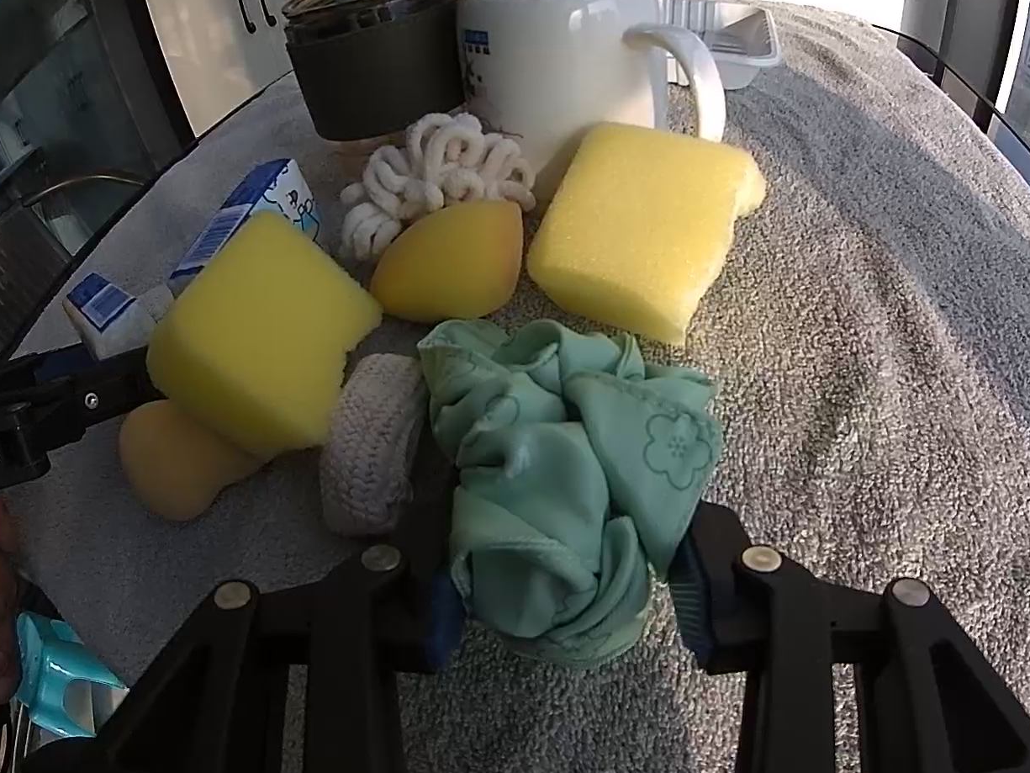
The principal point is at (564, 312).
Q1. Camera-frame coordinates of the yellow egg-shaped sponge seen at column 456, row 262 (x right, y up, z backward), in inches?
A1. [-1.4, 0.8, -6.1]

